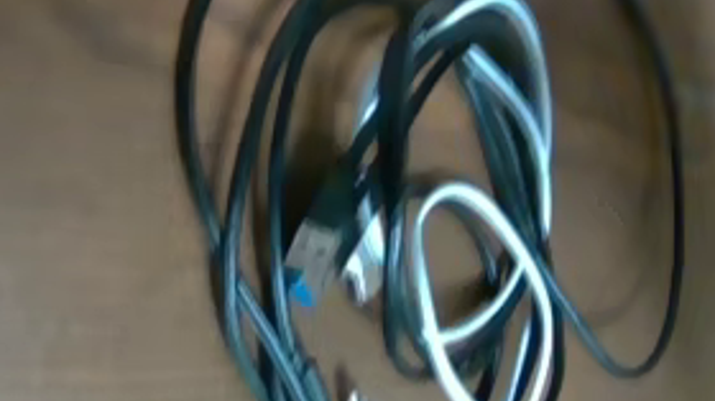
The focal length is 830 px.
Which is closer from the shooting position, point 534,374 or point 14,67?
point 14,67

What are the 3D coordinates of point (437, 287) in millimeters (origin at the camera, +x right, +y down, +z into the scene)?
(28, 31, 301)

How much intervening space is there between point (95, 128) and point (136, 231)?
0.093 feet

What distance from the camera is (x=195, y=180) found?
8.74 inches

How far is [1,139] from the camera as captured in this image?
0.606 ft

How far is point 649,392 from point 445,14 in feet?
0.800

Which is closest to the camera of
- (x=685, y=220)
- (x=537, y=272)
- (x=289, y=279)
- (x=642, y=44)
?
(x=289, y=279)

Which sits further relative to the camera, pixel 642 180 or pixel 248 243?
pixel 642 180

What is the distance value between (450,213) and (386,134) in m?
0.058

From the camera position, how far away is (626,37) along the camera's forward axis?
14.87 inches

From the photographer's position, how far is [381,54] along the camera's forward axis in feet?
0.890

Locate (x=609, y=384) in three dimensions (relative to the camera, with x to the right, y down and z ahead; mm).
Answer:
(116, 86, 395)

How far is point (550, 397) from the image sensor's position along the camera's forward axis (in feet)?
1.118

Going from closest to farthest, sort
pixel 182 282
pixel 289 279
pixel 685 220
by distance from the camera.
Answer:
pixel 182 282
pixel 289 279
pixel 685 220

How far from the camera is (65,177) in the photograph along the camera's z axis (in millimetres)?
197

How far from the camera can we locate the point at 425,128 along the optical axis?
0.948ft

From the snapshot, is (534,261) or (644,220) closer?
(534,261)

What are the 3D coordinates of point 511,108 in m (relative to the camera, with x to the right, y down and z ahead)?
(0.054, -0.032, 0.306)

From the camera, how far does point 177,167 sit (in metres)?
0.220

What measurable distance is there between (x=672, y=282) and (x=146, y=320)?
29.9 cm

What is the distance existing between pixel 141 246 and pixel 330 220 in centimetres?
6.1

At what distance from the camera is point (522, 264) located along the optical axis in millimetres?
313

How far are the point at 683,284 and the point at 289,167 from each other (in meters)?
0.269
